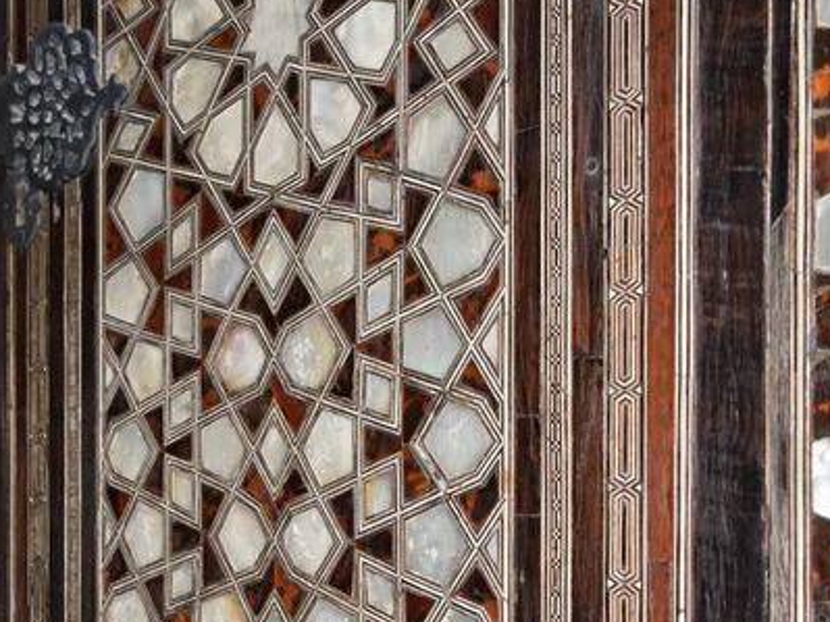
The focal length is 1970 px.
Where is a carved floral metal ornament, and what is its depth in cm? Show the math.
Position in the image: (46, 121)
Endpoints: (11, 240), (75, 30)
Size in the image = sqrt((75 - 11)^2 + (240 - 30)^2) = 220 px
Actual size: about 9.9 cm
Depth = focal length * actual size / size in the image = 1970 * 9.9 / 220 = 88.7 cm
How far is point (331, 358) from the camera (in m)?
0.76
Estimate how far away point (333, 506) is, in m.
0.76
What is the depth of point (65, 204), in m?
0.88
